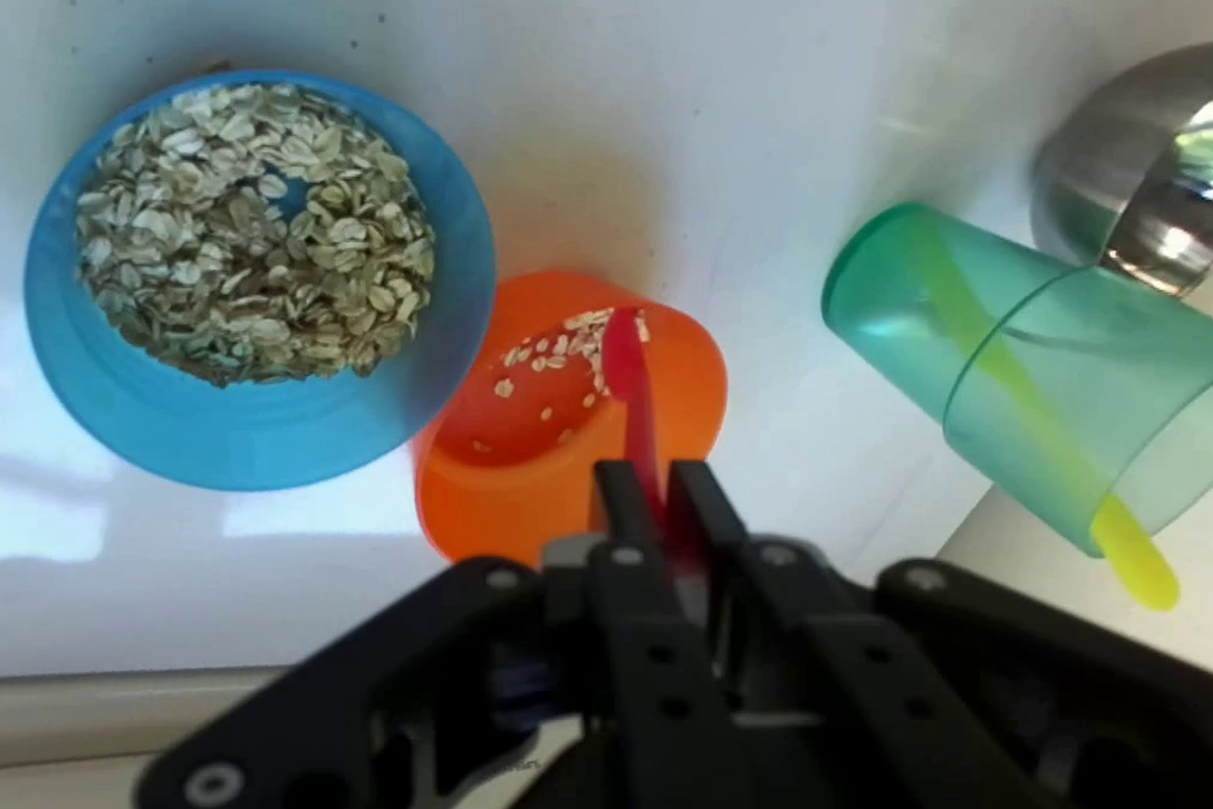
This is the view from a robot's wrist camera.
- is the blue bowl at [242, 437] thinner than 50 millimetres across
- nope
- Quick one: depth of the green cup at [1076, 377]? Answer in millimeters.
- 290 millimetres
